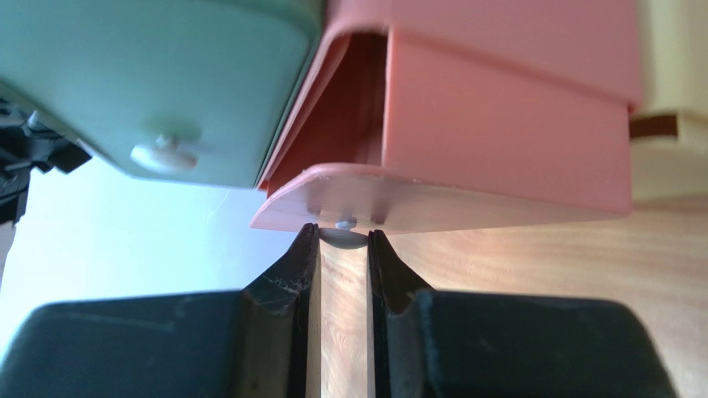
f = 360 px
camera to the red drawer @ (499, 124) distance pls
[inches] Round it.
The red drawer @ (499, 124) sits about 3 inches away.

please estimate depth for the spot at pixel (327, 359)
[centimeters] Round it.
That's 6 centimeters.

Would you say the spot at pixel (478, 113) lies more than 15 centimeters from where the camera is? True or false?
False.

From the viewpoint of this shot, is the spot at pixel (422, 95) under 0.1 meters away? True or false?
True.

